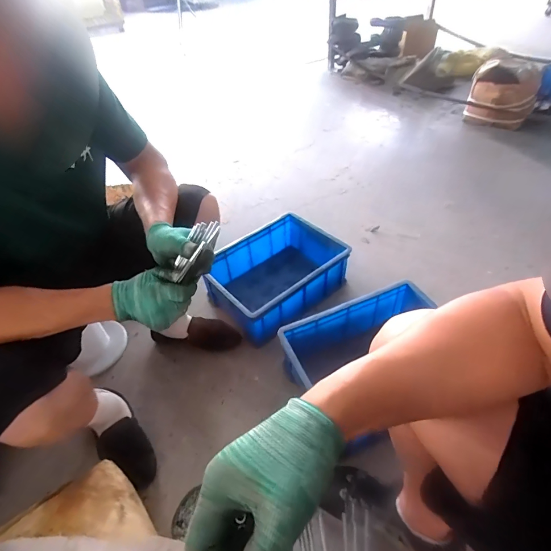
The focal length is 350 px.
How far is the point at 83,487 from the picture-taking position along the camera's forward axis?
67.0cm

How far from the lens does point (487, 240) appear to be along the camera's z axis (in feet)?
4.117

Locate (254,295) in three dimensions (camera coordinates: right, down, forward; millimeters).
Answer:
(-71, 67, 1170)

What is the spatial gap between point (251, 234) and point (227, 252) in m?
0.103

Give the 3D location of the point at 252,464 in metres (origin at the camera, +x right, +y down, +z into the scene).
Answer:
(-0.016, 0.133, 0.243)

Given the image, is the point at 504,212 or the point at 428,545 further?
the point at 504,212

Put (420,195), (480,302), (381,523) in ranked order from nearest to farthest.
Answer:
(480,302), (381,523), (420,195)

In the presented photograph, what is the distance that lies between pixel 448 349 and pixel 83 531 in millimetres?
669

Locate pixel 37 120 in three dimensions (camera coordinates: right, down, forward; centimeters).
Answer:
(-43.0, -28.1, 62.7)

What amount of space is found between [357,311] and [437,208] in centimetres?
79.8

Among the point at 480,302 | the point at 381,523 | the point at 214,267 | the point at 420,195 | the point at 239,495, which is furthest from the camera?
the point at 420,195

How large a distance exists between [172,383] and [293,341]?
0.338 metres

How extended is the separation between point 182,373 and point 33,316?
0.476 metres

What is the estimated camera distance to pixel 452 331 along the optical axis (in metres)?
0.317

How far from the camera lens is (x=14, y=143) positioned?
24.18 inches

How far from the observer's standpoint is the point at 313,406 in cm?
26.7

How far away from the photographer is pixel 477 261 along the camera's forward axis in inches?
46.40

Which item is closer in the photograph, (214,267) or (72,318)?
(72,318)

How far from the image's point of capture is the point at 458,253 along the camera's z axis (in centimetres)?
120.5

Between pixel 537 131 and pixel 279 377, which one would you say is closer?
pixel 279 377

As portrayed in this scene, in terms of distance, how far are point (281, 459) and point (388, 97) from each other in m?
2.542

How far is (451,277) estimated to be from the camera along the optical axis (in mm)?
1144

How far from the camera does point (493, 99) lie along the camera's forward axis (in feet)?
6.077
